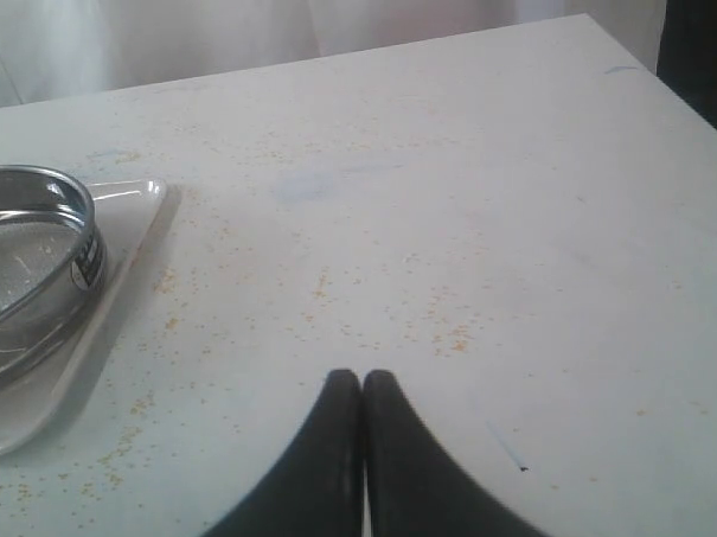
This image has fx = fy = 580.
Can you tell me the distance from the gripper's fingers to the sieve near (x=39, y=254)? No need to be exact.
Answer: 15 in
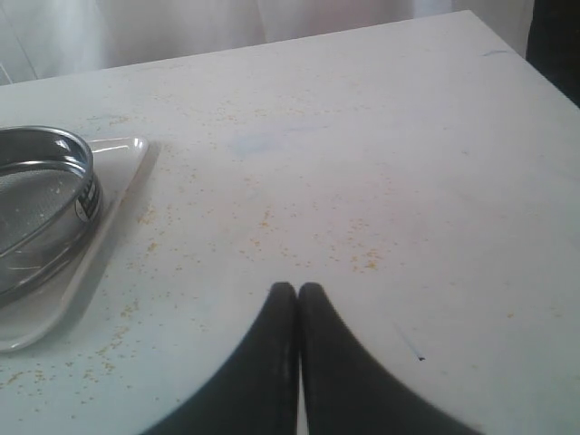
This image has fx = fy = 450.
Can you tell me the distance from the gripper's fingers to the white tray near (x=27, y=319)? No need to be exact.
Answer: 11 in
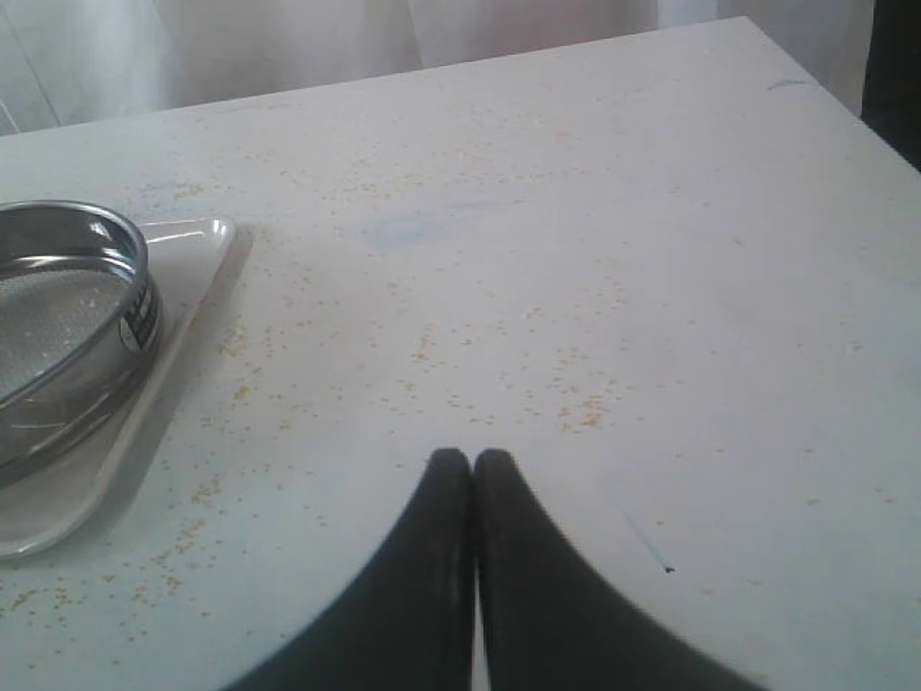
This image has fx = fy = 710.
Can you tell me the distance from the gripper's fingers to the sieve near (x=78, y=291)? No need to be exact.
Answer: 16 in
